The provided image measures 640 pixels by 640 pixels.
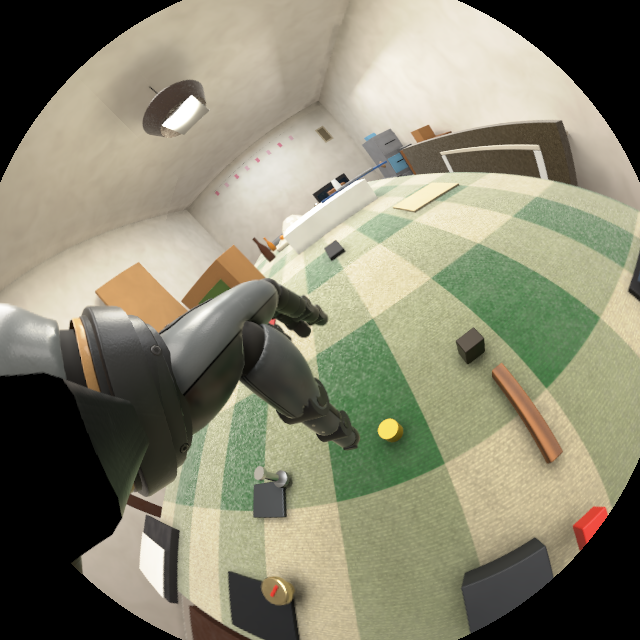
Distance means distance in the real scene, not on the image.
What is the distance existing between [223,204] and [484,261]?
5.756 meters

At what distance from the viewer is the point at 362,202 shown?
1.120 m

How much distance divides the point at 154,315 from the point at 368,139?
14.268 feet

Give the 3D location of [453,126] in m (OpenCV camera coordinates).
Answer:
(1.567, -2.271, 1.337)

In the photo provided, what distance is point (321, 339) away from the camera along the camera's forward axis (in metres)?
0.503

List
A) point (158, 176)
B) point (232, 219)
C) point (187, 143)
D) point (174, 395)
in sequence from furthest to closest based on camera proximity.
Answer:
point (232, 219) → point (158, 176) → point (187, 143) → point (174, 395)

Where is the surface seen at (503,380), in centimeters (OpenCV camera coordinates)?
(21.3, 7.0, 17.1)

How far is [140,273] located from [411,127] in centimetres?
445.0

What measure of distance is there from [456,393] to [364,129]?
16.454 ft

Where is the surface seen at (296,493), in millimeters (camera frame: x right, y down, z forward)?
(-37, 276, 252)

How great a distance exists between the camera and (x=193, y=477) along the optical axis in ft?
1.373

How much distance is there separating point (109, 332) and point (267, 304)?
0.080m

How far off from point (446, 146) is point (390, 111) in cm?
189.3

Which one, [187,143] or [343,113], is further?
[343,113]

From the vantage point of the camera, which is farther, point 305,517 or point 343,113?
point 343,113

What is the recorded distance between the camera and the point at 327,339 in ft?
1.601

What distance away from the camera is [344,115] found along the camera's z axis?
3.069 meters

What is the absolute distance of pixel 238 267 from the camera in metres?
1.108

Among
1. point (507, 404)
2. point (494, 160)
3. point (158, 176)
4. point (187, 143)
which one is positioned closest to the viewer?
point (507, 404)

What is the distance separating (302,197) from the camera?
463.6 centimetres

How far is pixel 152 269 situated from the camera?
2534 mm

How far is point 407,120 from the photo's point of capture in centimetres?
189.1

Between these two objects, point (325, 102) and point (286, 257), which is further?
point (325, 102)
